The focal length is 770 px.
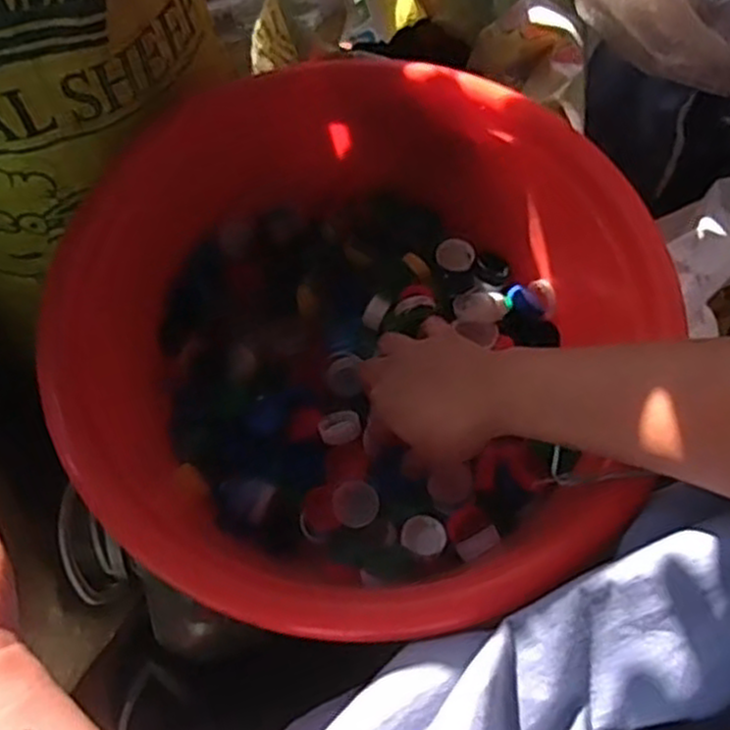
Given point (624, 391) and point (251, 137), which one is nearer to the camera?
point (624, 391)

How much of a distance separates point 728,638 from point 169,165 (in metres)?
0.469

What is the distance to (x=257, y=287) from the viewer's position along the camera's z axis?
0.601m

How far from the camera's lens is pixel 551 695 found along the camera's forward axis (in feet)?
1.272

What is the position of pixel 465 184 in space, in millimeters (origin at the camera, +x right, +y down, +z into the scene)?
(79, -141, 598)

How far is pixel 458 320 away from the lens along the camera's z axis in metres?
0.573

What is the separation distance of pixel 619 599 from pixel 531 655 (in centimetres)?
5.3

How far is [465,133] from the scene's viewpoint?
0.569 m

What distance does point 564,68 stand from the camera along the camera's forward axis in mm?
594

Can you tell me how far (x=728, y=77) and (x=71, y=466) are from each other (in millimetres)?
546

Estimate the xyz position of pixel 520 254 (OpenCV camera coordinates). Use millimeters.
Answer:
(123, -87, 607)

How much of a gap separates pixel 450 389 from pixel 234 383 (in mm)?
206

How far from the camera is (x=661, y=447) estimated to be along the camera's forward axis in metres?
0.362

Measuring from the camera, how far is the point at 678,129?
2.351 ft

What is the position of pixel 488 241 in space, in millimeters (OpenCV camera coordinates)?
(99, -99, 617)

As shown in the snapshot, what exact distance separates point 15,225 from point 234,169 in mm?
167

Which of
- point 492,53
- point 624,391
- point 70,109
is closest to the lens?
point 624,391

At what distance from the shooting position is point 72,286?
48.1 cm

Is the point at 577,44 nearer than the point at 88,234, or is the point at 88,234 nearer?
the point at 88,234

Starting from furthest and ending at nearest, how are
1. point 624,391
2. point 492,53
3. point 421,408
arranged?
point 492,53 → point 421,408 → point 624,391

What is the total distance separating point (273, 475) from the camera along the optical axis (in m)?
0.547

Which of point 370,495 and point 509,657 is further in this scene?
point 370,495

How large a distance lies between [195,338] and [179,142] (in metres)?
0.144
